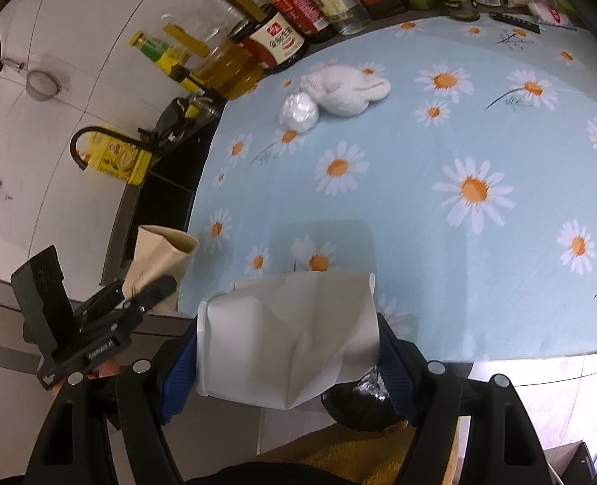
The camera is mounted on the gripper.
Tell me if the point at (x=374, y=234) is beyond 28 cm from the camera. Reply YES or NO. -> NO
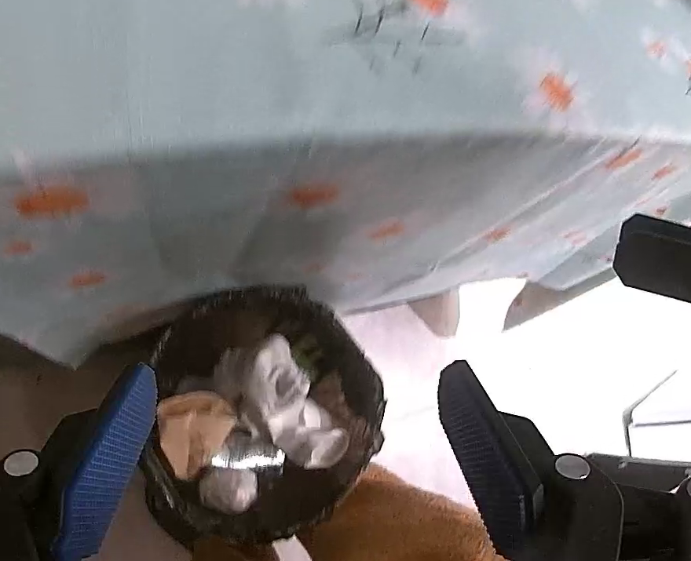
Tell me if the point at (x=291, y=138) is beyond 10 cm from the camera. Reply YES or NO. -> YES
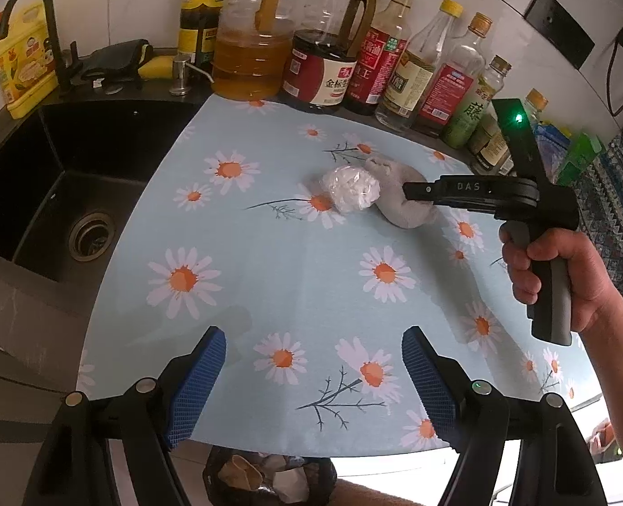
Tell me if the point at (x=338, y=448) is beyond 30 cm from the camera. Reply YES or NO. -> NO
